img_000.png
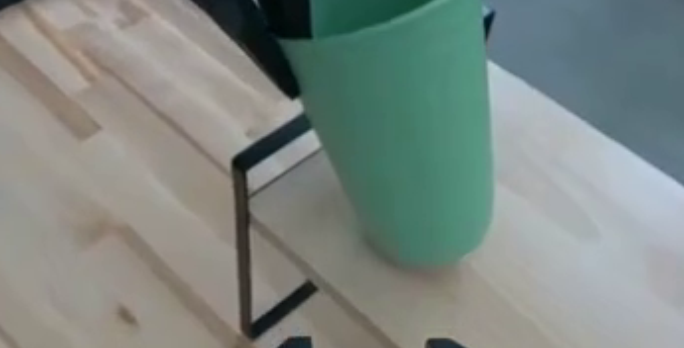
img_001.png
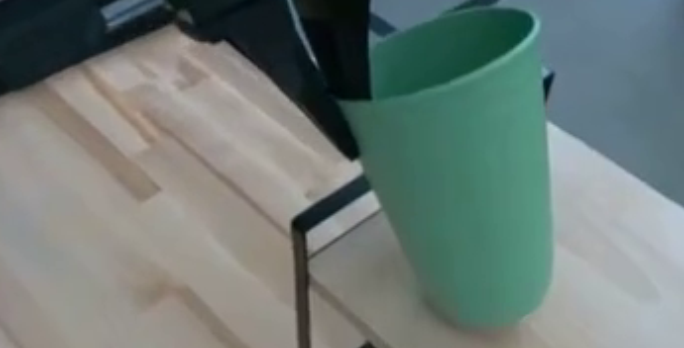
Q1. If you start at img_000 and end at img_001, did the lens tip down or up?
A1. up

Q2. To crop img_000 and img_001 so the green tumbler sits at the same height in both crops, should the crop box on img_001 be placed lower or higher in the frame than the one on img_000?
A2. lower

